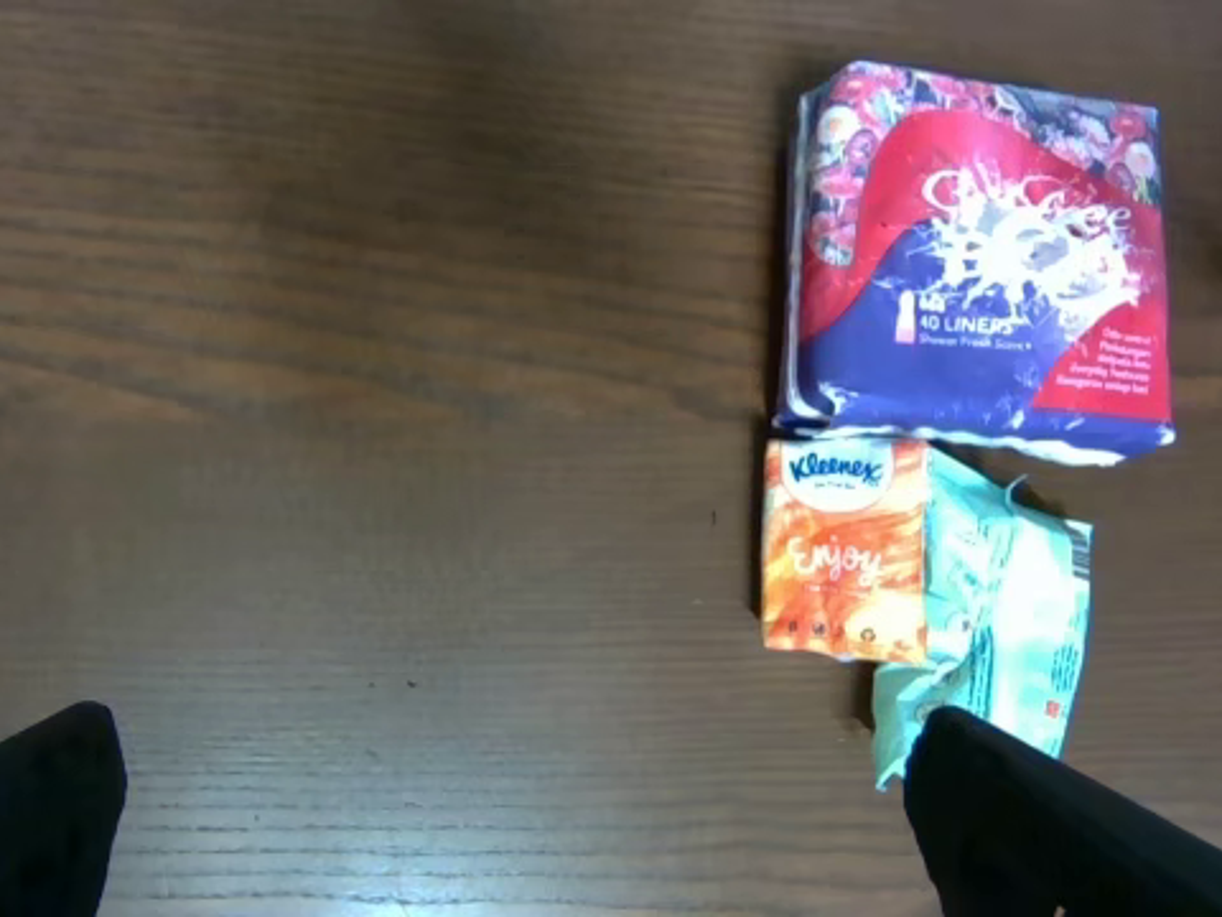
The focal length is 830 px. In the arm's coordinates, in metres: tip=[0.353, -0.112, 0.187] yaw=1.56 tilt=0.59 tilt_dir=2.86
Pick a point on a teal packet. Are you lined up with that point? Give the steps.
Teal packet: pixel (1009, 556)
Spot straight below the gripper: (404, 620)
Gap right in the picture ~ 0.205 m
Gap up in the picture ~ 0.024 m
Picture right, in the arm's axes = (cos(yaw), sin(yaw)) = (cos(1.56), sin(1.56)) = (0.011, 1.000)
Picture up, in the arm's axes = (-sin(yaw), cos(yaw)) = (-1.000, 0.011)
Move = gap right * picture right + gap up * picture up = 0.205 * (0.011, 1.000) + 0.024 * (-1.000, 0.011) = (-0.022, 0.205) m
Target = tip + move = (0.353, -0.112) + (-0.022, 0.205) = (0.331, 0.093) m
Distance to move = sqrt((-0.022)**2 + 0.205**2) = 0.206 m
Lined up (within 0.02 m)? 0.206 >= 0.02, so no
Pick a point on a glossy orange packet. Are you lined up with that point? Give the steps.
Glossy orange packet: pixel (846, 485)
Spot straight below the gripper: (404, 620)
Gap right in the picture ~ 0.145 m
Gap up in the picture ~ 0.048 m
Picture right, in the arm's axes = (cos(yaw), sin(yaw)) = (cos(1.56), sin(1.56)) = (0.011, 1.000)
Picture up, in the arm's axes = (-sin(yaw), cos(yaw)) = (-1.000, 0.011)
Move = gap right * picture right + gap up * picture up = 0.145 * (0.011, 1.000) + 0.048 * (-1.000, 0.011) = (-0.046, 0.146) m
Target = tip + move = (0.353, -0.112) + (-0.046, 0.146) = (0.307, 0.034) m
Distance to move = sqrt((-0.046)**2 + 0.146**2) = 0.153 m
Lined up (within 0.02 m)? 0.153 >= 0.02, so no
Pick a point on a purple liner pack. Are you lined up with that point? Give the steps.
Purple liner pack: pixel (976, 294)
Spot straight below the gripper: (404, 620)
Gap right in the picture ~ 0.175 m
Gap up in the picture ~ 0.107 m
Picture right, in the arm's axes = (cos(yaw), sin(yaw)) = (cos(1.56), sin(1.56)) = (0.011, 1.000)
Picture up, in the arm's axes = (-sin(yaw), cos(yaw)) = (-1.000, 0.011)
Move = gap right * picture right + gap up * picture up = 0.175 * (0.011, 1.000) + 0.107 * (-1.000, 0.011) = (-0.105, 0.176) m
Target = tip + move = (0.353, -0.112) + (-0.105, 0.176) = (0.248, 0.064) m
Distance to move = sqrt((-0.105)**2 + 0.176**2) = 0.205 m
Lined up (within 0.02 m)? 0.205 >= 0.02, so no
